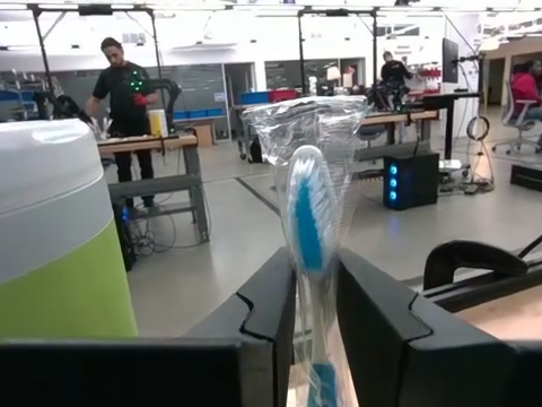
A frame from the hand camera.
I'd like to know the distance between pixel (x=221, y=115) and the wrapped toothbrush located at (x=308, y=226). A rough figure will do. approximately 4.7 meters
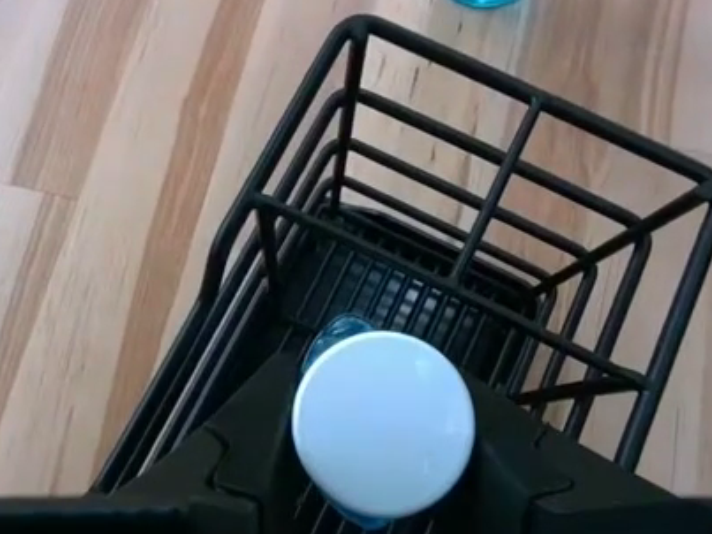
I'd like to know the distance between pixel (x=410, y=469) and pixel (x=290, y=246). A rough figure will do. approximately 0.1 meters
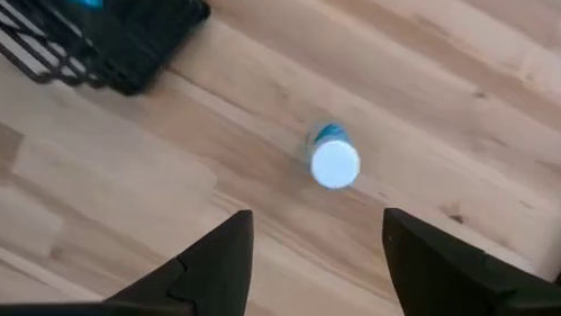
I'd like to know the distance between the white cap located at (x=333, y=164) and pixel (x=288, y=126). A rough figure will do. approximately 0.1 meters
